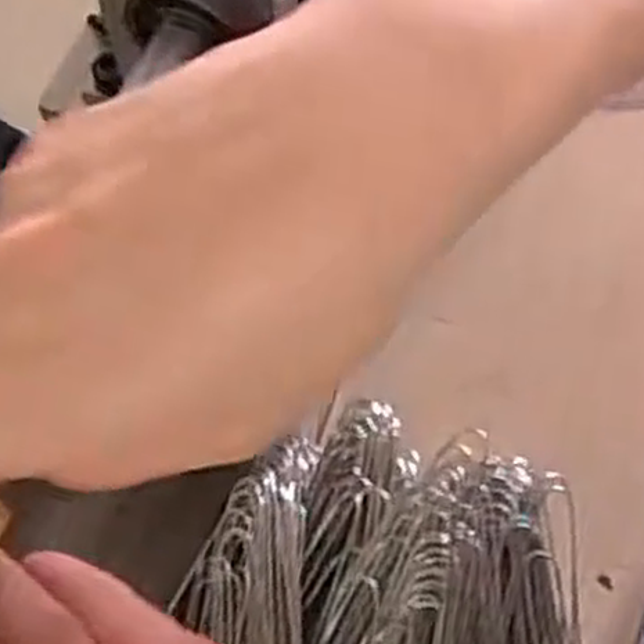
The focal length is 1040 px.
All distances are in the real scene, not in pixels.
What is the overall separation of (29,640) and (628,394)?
0.879 feet

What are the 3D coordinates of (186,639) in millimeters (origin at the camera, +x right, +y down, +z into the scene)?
(-33, 77, 248)

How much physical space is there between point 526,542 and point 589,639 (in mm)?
45

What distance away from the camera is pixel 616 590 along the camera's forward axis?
389 millimetres

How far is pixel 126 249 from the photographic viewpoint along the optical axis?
7.00 inches

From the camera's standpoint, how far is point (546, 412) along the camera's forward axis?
41.6cm

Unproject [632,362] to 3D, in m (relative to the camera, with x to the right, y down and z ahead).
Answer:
(0.128, 0.017, 0.430)

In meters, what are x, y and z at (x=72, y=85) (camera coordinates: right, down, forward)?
(-0.089, -0.084, 0.375)

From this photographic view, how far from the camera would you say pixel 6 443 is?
0.603 feet

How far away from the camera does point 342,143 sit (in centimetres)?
17.9

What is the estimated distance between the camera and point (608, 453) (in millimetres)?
410

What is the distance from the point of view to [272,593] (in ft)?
1.133

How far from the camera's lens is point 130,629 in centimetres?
25.1

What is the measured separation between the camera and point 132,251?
17.8 centimetres
